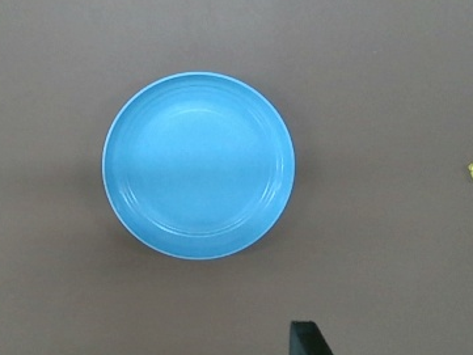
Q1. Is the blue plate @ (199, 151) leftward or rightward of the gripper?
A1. right

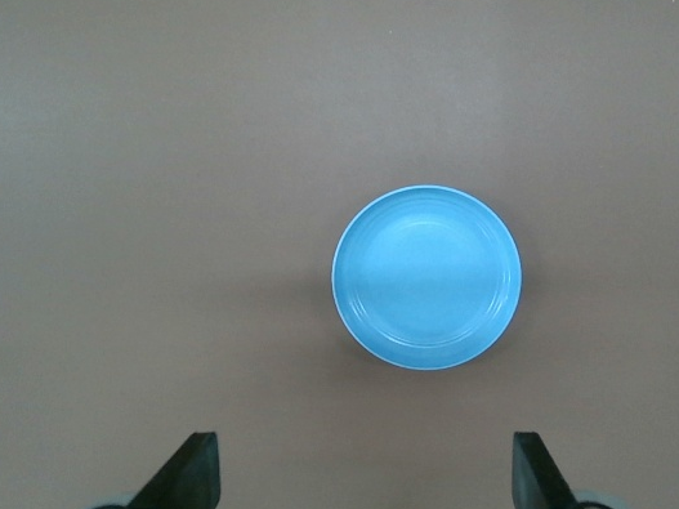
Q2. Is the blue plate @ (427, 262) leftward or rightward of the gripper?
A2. right

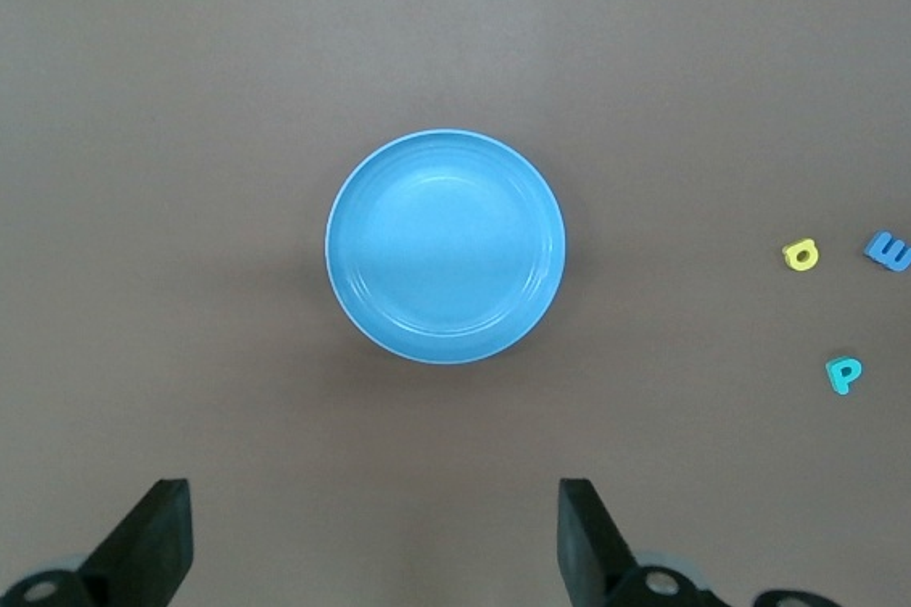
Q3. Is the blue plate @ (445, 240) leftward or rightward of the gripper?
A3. right

